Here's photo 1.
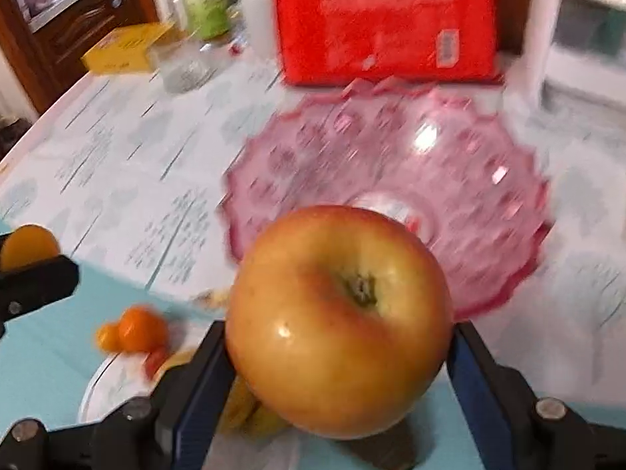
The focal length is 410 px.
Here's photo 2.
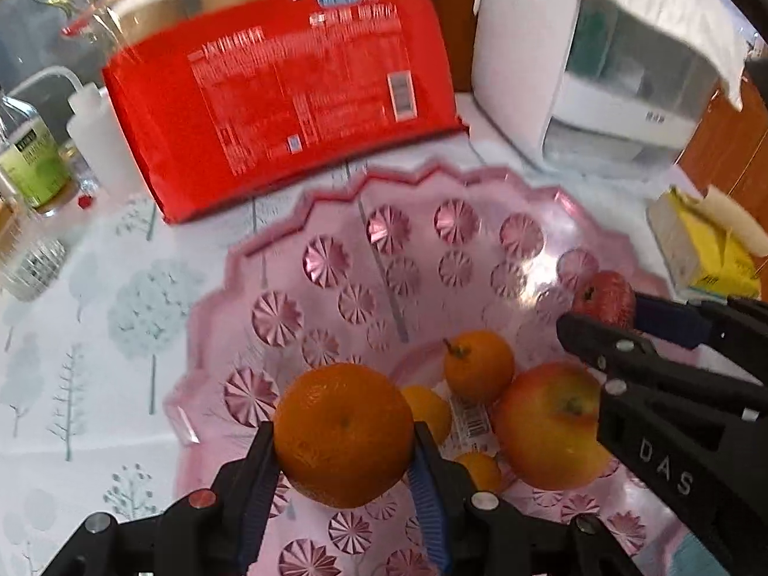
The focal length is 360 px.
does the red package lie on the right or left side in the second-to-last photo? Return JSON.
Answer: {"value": "right"}
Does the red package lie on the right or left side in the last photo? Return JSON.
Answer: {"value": "left"}
